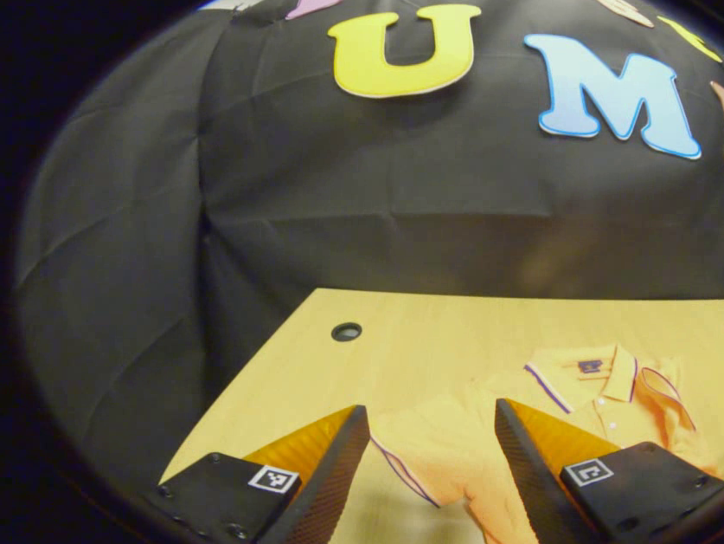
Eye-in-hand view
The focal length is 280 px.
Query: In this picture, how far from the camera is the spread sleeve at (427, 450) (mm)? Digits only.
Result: 232
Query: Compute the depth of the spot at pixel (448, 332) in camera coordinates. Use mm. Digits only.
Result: 431
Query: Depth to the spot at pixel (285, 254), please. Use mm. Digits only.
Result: 659
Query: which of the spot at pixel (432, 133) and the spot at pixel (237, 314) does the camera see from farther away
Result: spot at pixel (237, 314)
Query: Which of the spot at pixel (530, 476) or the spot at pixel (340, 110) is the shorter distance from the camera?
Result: spot at pixel (530, 476)
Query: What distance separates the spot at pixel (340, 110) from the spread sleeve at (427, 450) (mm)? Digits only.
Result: 643
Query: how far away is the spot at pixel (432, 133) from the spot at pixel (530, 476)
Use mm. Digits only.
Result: 545
